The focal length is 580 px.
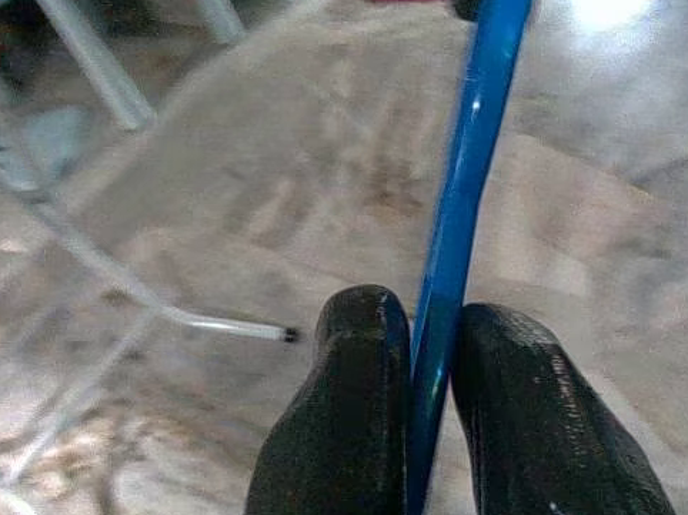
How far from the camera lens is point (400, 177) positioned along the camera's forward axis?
3.974ft

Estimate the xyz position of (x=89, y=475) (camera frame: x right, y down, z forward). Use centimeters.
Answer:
(-41.2, 35.6, 96.7)

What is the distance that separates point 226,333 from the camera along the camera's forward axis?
106.7cm

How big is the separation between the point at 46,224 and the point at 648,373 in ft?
3.01

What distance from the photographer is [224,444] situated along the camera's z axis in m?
0.93

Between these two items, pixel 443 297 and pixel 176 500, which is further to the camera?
pixel 176 500

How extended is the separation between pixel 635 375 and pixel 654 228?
0.29 meters

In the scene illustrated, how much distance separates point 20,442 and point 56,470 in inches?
4.21

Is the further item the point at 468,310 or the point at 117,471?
the point at 117,471

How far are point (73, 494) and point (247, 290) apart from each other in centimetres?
43.8

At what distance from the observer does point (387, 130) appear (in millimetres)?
1324

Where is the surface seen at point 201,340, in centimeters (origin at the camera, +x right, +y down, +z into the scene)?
(-25.5, 15.1, 107.5)

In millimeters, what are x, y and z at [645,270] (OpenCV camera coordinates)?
(501, 21, 930)

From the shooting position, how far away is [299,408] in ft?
0.23

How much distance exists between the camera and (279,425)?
0.07 m

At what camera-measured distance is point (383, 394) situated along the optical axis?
6.6cm

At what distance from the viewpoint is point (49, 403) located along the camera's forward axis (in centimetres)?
108.7

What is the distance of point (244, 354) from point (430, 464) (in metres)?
0.96

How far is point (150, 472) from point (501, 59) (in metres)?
0.98

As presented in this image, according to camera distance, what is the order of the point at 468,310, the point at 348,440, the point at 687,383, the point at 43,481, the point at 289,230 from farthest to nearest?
the point at 289,230
the point at 43,481
the point at 687,383
the point at 468,310
the point at 348,440

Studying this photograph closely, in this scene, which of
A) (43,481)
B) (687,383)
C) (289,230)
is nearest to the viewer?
(687,383)

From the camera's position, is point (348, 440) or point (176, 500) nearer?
point (348, 440)

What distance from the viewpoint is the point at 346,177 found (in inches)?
49.43
